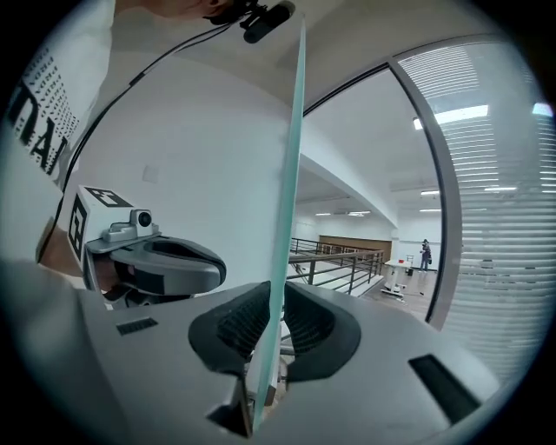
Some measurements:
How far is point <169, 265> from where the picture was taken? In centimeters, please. 8.6 centimeters
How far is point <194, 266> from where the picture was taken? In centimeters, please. 9.7 centimeters
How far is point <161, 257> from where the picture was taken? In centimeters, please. 9.0 centimeters
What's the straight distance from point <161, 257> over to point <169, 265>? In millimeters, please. 16 millimeters
